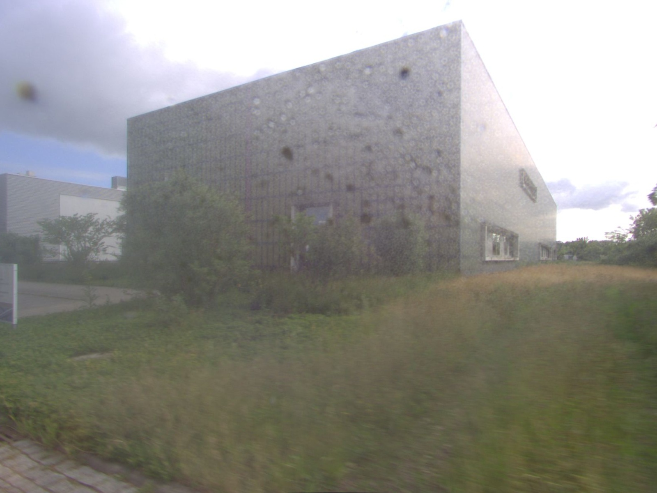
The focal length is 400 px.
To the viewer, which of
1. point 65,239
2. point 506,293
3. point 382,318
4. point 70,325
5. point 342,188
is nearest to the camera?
point 382,318

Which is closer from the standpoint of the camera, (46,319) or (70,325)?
(70,325)

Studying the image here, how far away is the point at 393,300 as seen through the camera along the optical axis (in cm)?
883

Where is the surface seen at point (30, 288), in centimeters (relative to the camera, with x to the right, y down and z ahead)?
(-1156, 156, 1576)

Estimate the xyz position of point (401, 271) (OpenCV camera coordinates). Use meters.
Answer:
(2.51, 0.83, 13.79)

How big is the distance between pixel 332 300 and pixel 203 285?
309cm

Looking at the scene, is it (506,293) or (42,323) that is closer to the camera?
(42,323)

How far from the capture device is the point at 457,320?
24.3 ft

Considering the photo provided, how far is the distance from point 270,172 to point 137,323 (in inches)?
596

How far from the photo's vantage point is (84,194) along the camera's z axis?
147 ft

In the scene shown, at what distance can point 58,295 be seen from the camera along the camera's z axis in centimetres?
1322

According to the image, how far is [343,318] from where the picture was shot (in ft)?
23.5

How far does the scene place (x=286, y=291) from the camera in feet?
31.7

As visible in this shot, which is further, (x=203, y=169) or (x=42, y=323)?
(x=203, y=169)

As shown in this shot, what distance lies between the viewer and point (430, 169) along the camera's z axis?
16.7m

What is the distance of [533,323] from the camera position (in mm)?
7241

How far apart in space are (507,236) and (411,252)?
52.3 feet

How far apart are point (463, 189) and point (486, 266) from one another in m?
5.56

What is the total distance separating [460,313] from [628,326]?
3145 mm

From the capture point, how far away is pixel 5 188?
129ft

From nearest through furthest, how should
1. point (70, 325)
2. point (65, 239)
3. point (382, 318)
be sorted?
point (382, 318), point (70, 325), point (65, 239)

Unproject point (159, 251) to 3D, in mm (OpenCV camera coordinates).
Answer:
(-4267, 125, 10215)

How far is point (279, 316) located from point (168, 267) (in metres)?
2.83
